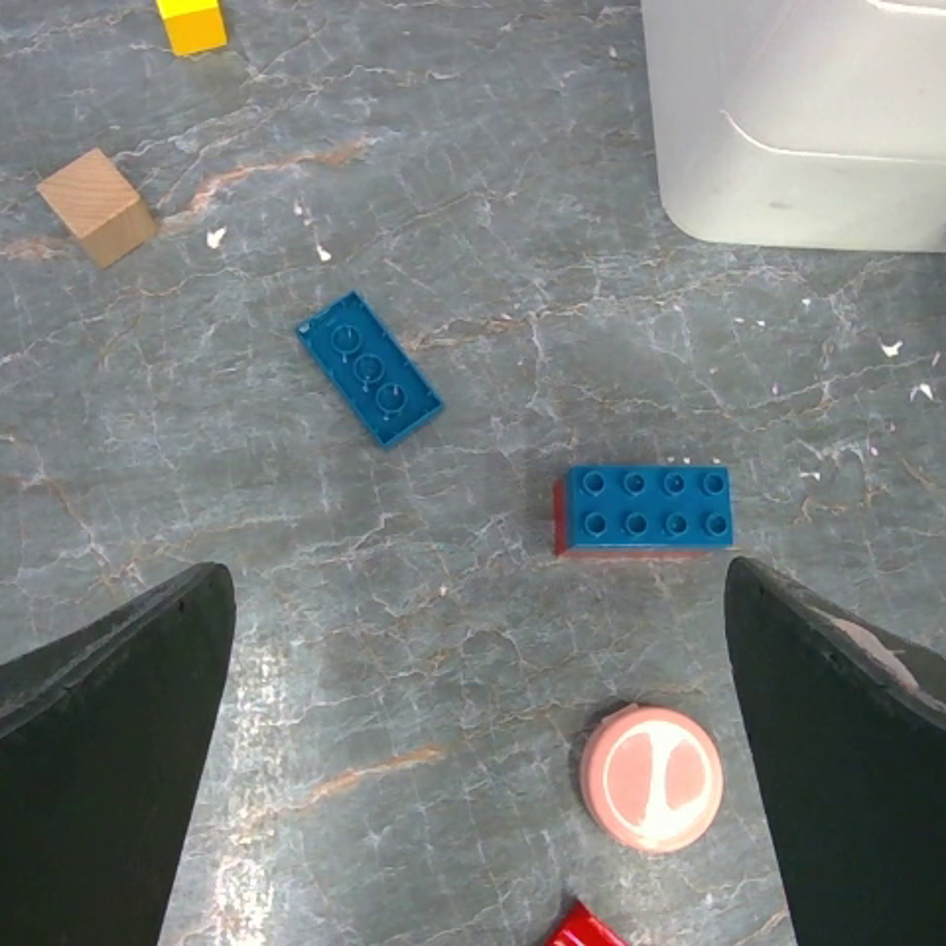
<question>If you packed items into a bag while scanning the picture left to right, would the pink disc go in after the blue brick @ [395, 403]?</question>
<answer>yes</answer>
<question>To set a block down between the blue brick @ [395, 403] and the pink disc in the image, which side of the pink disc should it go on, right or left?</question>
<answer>left</answer>
